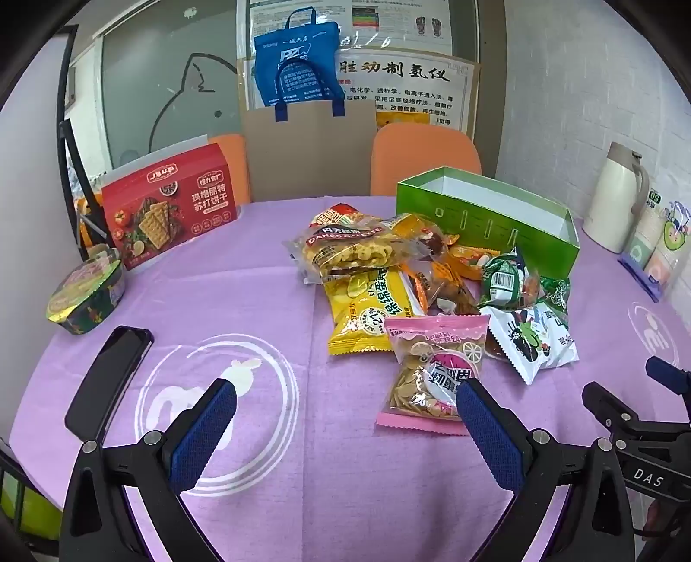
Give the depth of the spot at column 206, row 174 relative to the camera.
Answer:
~35.9 cm
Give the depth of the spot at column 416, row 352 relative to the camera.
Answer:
~16.7 cm
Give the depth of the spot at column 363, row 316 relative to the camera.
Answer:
~20.5 cm
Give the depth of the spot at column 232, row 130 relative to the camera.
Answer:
~88.5 cm
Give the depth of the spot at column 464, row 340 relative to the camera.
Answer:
~16.5 cm
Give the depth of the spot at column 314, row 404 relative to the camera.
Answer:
~18.4 cm
